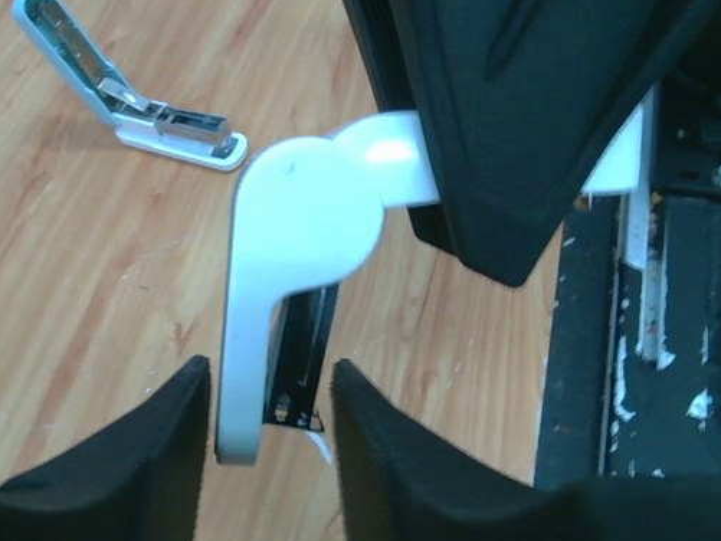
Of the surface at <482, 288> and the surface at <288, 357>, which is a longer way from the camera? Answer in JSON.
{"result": "surface at <482, 288>"}

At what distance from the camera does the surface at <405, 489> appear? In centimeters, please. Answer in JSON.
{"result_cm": 7}

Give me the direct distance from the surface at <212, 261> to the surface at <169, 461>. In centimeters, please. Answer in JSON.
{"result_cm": 31}

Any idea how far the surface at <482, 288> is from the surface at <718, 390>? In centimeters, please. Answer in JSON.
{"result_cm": 12}

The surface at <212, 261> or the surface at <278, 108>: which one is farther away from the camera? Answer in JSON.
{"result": "surface at <278, 108>"}

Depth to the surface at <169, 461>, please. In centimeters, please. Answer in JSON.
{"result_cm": 9}

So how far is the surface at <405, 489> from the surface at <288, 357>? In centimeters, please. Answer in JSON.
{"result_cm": 5}

